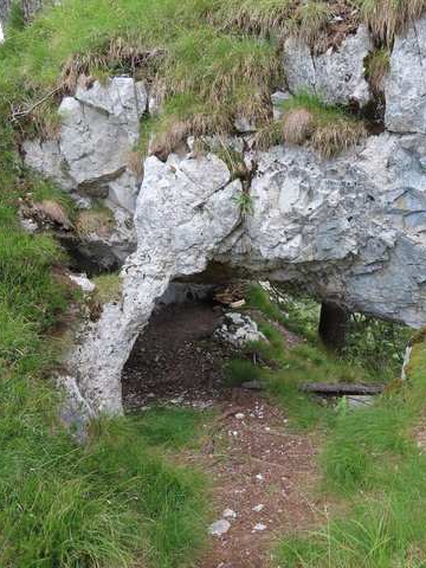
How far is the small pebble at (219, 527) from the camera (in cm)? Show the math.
Opposite edges: (208, 527), (230, 527)
True span ≈ 16.0 cm
Apparent span = 230 − 208 = 22 px
Focal length ≈ 550 px
Distance from the camera = focal length × true span ÷ apparent span = 550 × 16.0 ÷ 22 = 400.0 cm
